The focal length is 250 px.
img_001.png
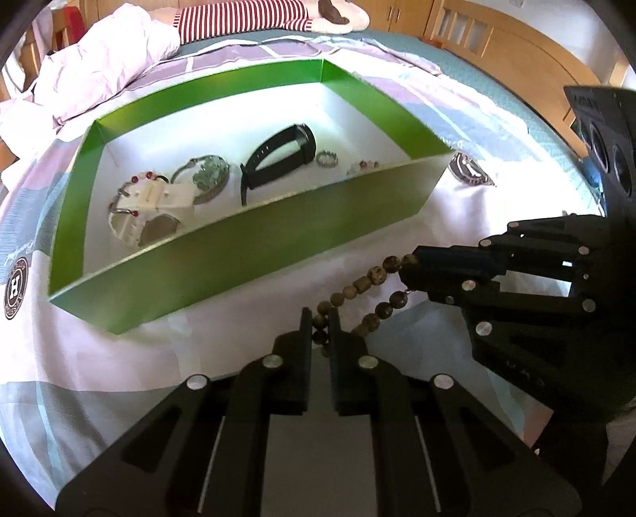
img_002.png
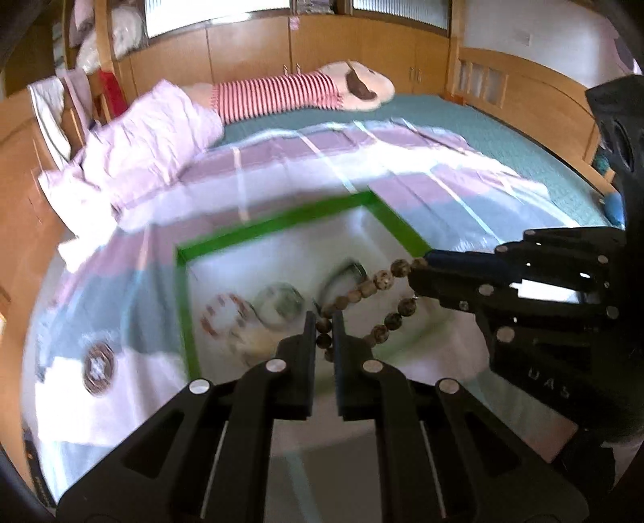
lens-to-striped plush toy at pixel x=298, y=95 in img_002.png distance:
32.8 inches.
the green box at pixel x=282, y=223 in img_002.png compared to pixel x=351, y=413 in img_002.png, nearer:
Pixel x=351, y=413 in img_002.png.
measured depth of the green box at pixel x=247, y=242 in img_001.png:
4.6 inches.
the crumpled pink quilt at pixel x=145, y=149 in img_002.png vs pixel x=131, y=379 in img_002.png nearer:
Pixel x=131, y=379 in img_002.png.
